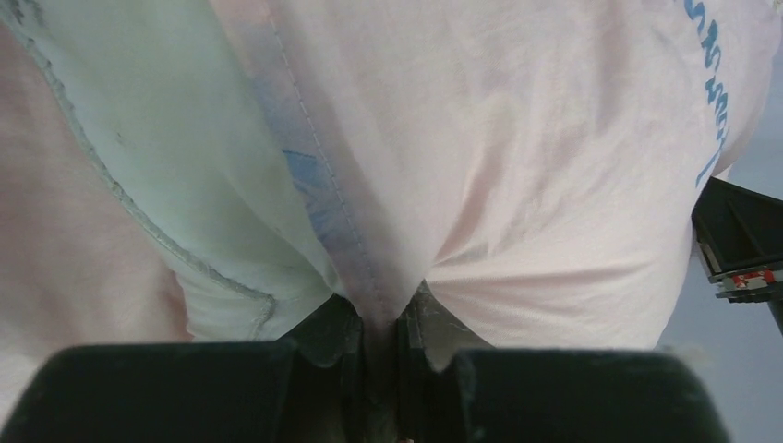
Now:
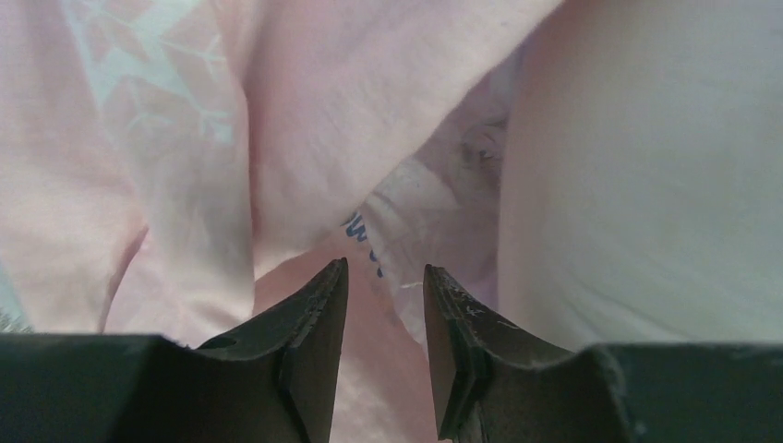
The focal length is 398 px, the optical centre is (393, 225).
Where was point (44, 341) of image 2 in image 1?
on the gripper
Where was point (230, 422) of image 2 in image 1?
on the gripper
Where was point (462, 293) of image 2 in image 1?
on the gripper
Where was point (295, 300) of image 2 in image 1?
on the gripper
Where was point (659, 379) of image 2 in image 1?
on the gripper
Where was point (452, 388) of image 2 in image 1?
on the gripper
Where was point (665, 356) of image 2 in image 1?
on the gripper
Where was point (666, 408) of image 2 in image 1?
on the gripper
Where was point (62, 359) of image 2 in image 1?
on the gripper
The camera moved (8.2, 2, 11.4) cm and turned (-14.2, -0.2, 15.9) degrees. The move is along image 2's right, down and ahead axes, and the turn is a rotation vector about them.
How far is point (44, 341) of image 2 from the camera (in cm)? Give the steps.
In image 1: it moves with the camera, so can't triangulate
Depth ≈ 3.3 cm
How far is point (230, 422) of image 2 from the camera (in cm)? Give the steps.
In image 1: it moves with the camera, so can't triangulate
Depth ≈ 4.9 cm
